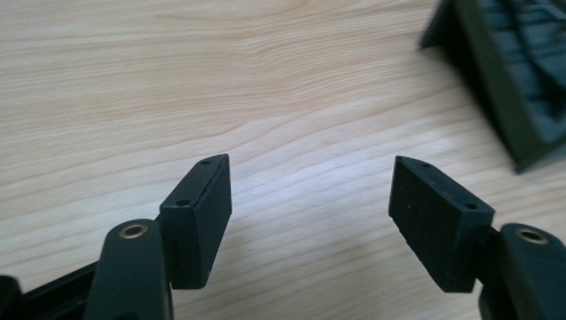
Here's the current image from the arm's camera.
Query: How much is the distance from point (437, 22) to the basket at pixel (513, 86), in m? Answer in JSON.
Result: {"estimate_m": 0.057}
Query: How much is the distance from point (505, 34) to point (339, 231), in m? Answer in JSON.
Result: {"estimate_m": 0.124}
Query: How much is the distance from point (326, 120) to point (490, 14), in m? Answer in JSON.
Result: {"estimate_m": 0.095}
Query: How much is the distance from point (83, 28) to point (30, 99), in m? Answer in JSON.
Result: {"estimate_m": 0.056}
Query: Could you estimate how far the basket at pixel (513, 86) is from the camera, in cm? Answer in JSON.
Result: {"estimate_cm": 13.6}
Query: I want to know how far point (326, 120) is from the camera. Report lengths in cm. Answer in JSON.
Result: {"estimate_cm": 15.2}
